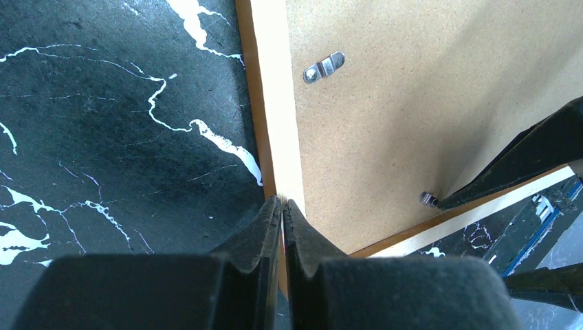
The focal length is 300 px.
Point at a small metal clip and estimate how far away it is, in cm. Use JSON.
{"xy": [322, 69], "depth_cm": 14.4}
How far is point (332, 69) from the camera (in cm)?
14.6
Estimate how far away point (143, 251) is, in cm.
14.8
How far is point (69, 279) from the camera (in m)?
0.031
